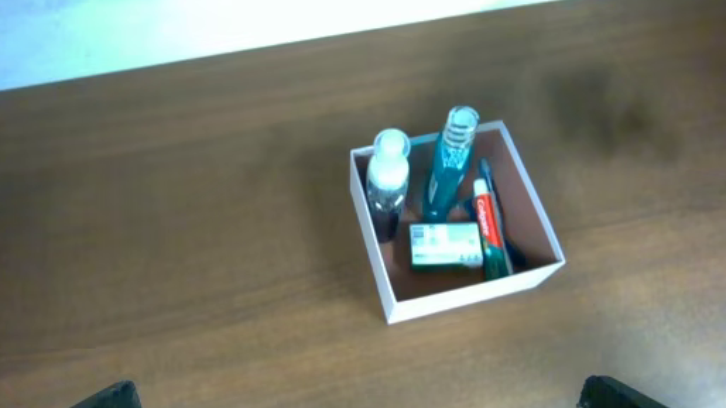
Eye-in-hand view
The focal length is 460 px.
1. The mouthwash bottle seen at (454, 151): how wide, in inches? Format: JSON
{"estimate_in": 1.5}
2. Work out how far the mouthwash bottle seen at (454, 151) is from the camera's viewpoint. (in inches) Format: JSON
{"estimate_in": 18.8}
